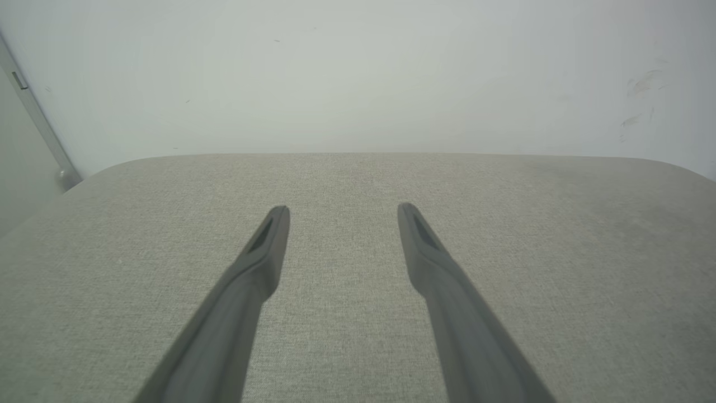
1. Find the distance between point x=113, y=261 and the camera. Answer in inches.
10.0 in.
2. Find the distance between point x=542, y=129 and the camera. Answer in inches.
26.0 in.
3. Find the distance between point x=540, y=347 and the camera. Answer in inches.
7.8 in.
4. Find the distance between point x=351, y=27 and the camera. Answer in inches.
20.8 in.
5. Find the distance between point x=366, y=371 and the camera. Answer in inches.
7.2 in.
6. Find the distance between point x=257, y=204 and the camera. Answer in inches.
13.0 in.
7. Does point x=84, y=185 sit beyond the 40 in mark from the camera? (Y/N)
N.
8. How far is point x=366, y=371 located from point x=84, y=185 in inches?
18.9 in.
